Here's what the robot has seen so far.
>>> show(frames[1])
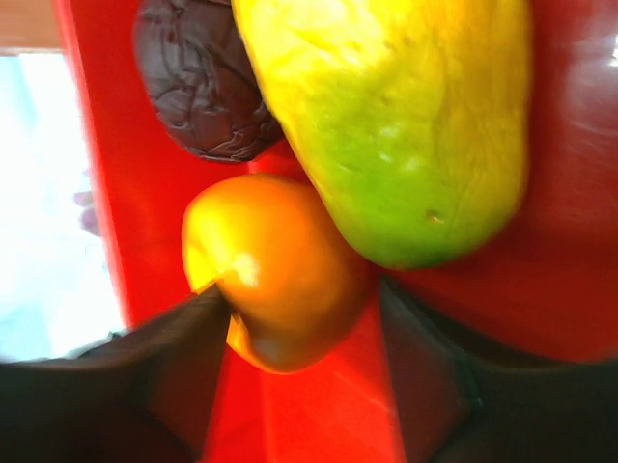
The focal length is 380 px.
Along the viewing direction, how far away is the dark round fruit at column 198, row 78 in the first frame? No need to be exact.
12 cm
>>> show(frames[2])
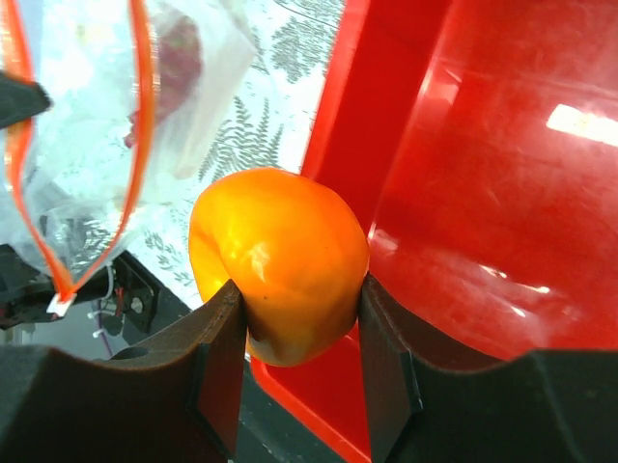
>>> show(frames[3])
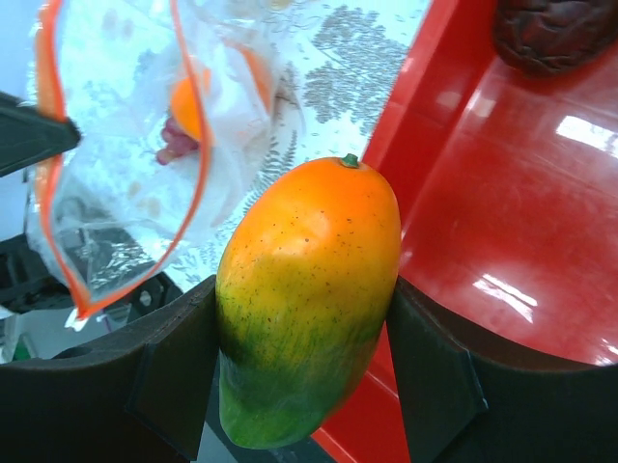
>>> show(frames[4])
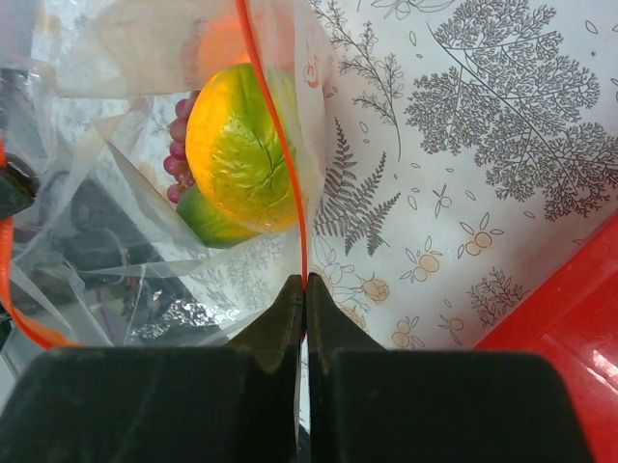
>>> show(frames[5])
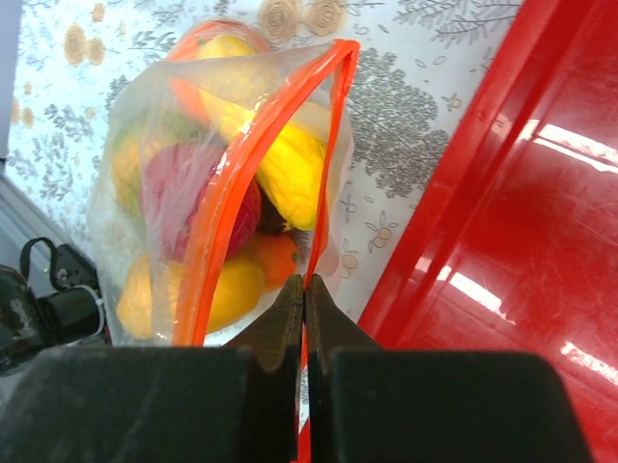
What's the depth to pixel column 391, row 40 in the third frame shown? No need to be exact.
28 cm
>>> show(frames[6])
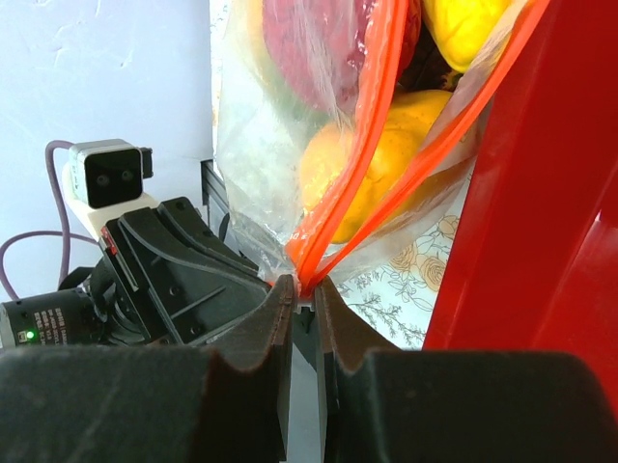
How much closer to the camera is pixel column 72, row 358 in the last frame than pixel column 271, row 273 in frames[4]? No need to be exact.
29 cm
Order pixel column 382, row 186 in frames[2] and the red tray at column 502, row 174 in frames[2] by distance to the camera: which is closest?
the red tray at column 502, row 174 in frames[2]
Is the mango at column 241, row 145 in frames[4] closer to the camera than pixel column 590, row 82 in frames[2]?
yes
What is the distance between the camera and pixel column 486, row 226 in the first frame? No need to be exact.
8 cm
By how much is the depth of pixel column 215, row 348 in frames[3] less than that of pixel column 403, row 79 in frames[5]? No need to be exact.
12 cm
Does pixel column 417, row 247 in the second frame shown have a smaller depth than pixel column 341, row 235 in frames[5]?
yes
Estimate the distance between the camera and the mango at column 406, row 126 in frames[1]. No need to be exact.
7 cm
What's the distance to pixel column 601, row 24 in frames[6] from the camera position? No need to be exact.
12 cm
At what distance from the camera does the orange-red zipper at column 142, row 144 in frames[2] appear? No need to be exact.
18 cm
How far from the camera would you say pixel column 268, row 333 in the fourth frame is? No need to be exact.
9 cm
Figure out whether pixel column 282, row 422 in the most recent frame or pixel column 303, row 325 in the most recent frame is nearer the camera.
pixel column 282, row 422 in the most recent frame
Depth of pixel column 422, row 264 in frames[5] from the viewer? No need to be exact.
19 cm
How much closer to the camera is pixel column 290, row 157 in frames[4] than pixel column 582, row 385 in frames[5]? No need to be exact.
7 cm
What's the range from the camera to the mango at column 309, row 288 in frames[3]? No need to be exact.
11 cm
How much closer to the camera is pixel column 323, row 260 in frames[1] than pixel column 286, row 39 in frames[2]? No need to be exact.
17 cm
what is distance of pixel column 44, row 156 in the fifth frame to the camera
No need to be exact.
49 cm
